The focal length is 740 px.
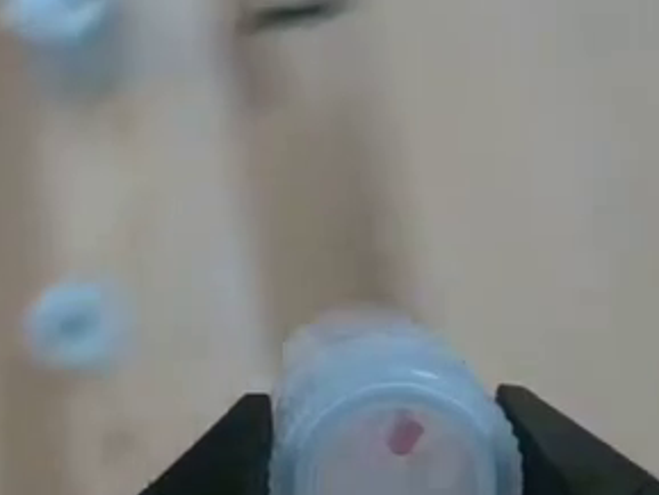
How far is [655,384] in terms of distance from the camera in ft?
1.248

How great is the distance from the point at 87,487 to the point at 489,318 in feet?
0.678

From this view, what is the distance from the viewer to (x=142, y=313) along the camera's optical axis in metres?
0.340

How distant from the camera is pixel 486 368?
0.365 m

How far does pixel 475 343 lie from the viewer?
0.367 metres

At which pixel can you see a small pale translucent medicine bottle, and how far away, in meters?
(386,455), 0.086 meters

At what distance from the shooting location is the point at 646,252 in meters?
0.398

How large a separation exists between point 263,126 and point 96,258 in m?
0.105

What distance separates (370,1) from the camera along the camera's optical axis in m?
0.403

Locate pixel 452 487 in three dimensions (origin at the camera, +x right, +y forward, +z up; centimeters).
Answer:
(1.4, 8.7, -2.8)

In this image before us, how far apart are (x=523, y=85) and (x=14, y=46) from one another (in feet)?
0.856

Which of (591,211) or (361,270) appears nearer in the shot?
(361,270)

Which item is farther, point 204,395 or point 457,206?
point 457,206

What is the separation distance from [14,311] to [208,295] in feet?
0.290

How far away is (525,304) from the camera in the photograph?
1.238 feet

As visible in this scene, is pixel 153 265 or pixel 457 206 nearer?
pixel 153 265

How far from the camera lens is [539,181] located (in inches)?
15.59

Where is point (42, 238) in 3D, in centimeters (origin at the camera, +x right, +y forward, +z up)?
(-13.4, 33.9, 0.4)
